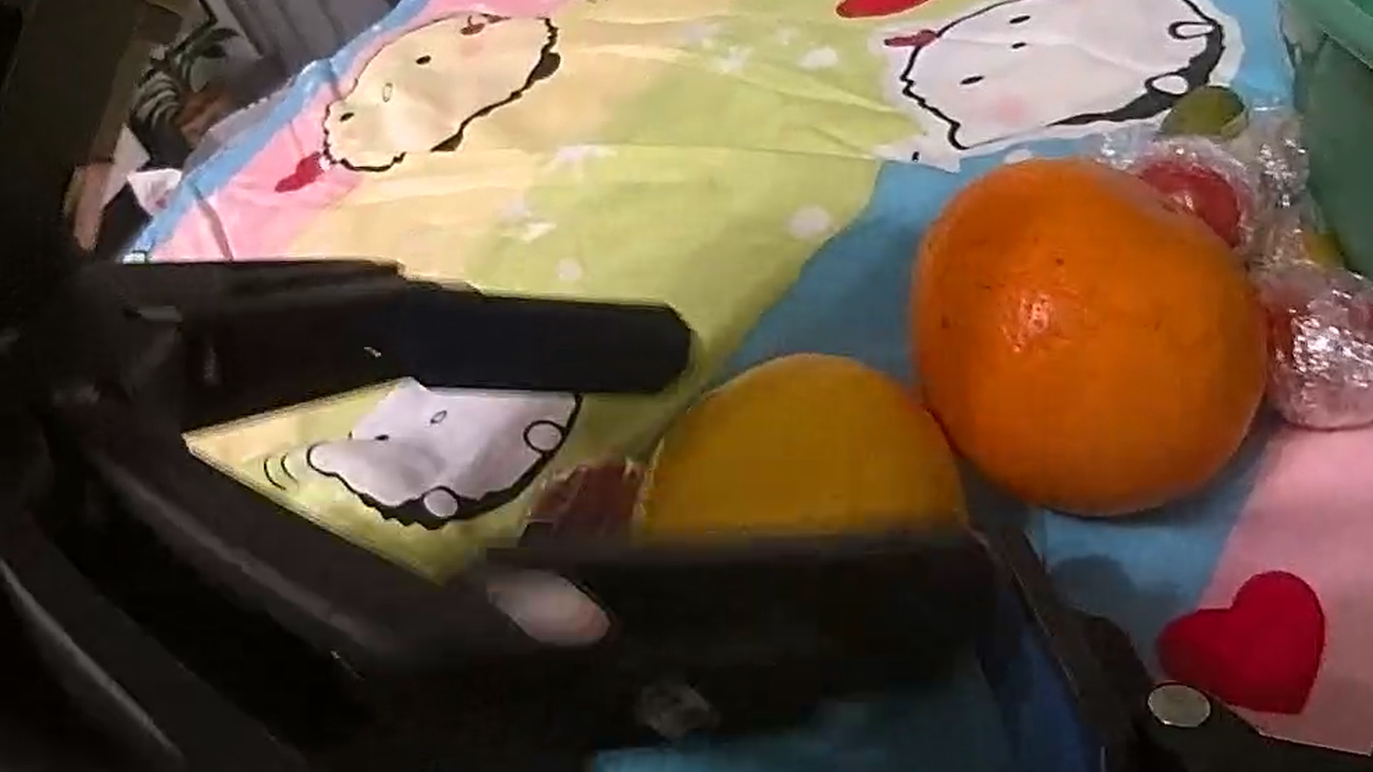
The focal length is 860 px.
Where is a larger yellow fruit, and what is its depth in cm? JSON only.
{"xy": [810, 445], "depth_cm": 12.4}
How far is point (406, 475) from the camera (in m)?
0.20
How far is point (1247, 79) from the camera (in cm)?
21.0
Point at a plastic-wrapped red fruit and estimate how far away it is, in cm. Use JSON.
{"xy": [1343, 350], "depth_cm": 12.2}
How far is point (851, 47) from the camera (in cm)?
28.9
